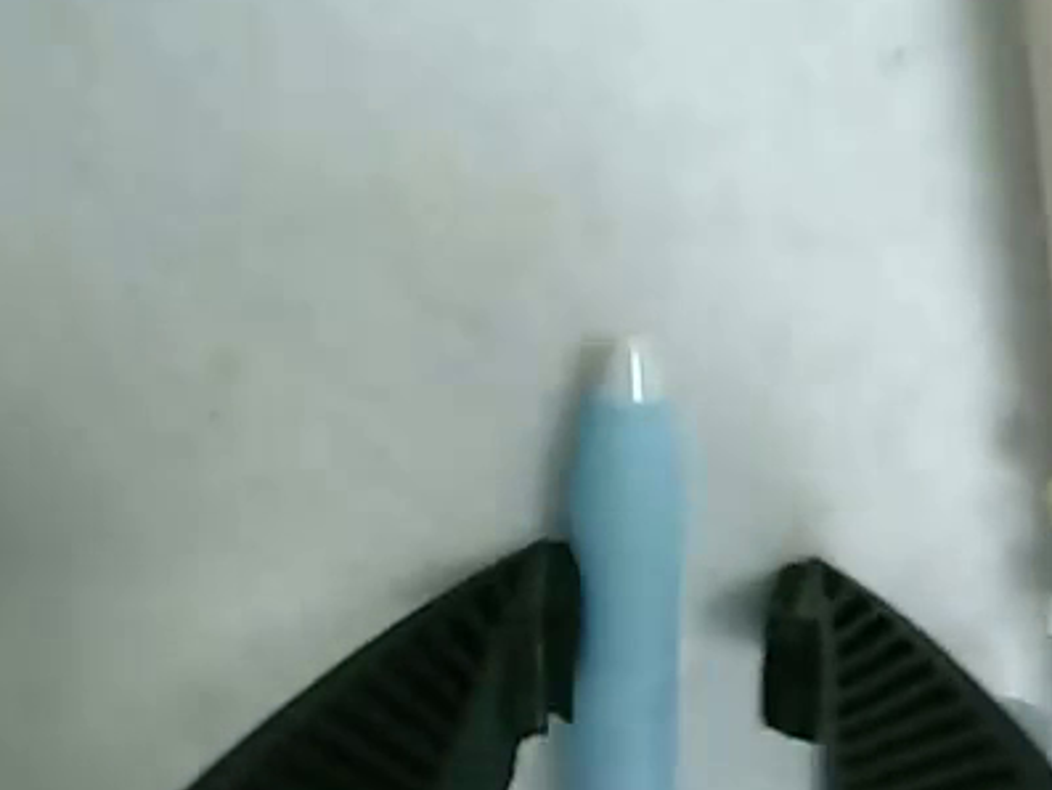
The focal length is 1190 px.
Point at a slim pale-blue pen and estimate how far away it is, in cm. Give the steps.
Position in the image: (624, 589)
Endpoints: (572, 700), (676, 703)
Apparent size = sqrt((676 - 572)^2 + (703 - 700)^2) = 104 px
Real size: about 1.2 cm
Depth = focal length * real size / apparent size = 1190 * 1.2 / 104 = 13.7 cm
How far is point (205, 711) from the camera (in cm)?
13.4
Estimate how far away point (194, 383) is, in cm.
12.2
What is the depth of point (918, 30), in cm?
11.4
